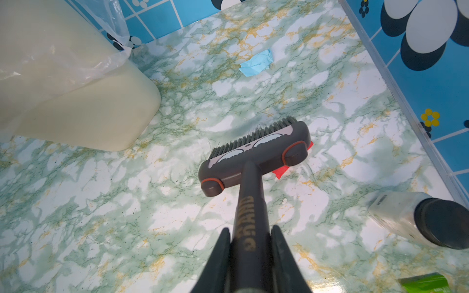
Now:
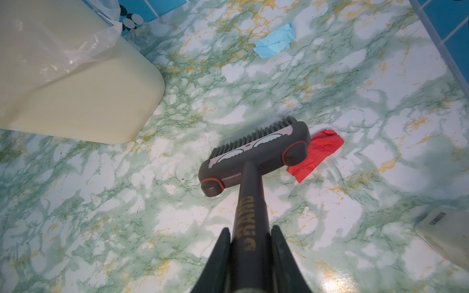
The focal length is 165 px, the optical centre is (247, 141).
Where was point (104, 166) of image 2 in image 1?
[100, 173]
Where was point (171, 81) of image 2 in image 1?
[167, 95]
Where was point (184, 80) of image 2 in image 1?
[178, 94]
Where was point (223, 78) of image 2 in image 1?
[214, 93]
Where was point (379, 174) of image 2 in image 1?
[340, 169]
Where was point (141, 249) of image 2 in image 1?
[136, 248]
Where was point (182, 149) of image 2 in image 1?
[177, 154]
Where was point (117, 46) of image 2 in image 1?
[124, 65]
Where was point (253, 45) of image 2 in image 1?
[239, 66]
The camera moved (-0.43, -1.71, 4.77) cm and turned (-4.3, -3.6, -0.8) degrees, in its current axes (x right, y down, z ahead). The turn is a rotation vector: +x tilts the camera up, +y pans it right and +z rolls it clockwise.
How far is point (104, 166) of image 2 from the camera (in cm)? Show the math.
Same point in image 1: (100, 173)
Lens distortion: small
Corrected for the turn = (100, 173) rotated by (4.3, 3.6, 0.8) degrees = (119, 157)
Disparity in x = 119 − 104 = 15 px
Pixels from centre = 119 − 247 = -128 px
Depth = (focal length × move right − pixels from centre × move ahead) / disparity = (165 × (-0.43) − (-128) × 4.77) / 15 = (-70.95 − (-610.56)) / 15 = 539.61 / 15 = 36.0 cm
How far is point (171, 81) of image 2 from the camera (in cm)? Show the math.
Same point in image 1: (167, 95)
Lens distortion: small
Corrected for the turn = (167, 95) rotated by (4.3, 3.6, 0.8) degrees = (178, 82)
Disparity in x = 178 − 171 = 7 px, too small to triangulate
Depth ≈ 36.0 cm
